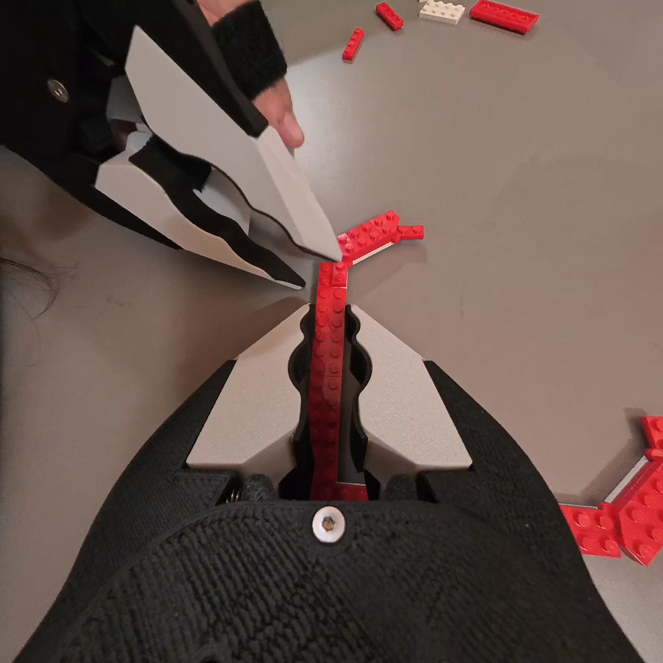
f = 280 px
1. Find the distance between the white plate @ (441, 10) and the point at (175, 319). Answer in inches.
The distance of the white plate @ (441, 10) from the point at (175, 319) is about 12.5 in.
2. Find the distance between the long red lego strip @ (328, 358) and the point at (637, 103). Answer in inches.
The distance of the long red lego strip @ (328, 358) from the point at (637, 103) is about 10.3 in.
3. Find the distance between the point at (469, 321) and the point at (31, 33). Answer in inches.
The distance of the point at (469, 321) from the point at (31, 33) is about 7.7 in.
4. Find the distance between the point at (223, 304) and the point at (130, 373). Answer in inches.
The distance of the point at (223, 304) from the point at (130, 373) is about 2.6 in.
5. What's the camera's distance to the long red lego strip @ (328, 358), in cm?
The depth of the long red lego strip @ (328, 358) is 14.2 cm.
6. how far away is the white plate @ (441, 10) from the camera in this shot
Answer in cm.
The white plate @ (441, 10) has a depth from the camera of 22.5 cm.
